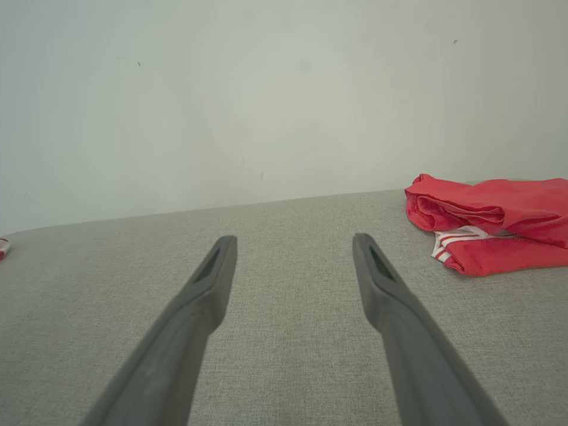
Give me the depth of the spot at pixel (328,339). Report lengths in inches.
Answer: Estimated at 8.3 in.
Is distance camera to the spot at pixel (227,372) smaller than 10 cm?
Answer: no
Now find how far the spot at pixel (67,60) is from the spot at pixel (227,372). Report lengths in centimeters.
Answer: About 67.2 cm, straight-line.
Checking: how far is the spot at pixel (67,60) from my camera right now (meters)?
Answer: Estimated at 0.587 m.
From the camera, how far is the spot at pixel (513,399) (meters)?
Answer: I'd say 0.149 m.
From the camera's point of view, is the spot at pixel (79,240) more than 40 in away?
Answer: no
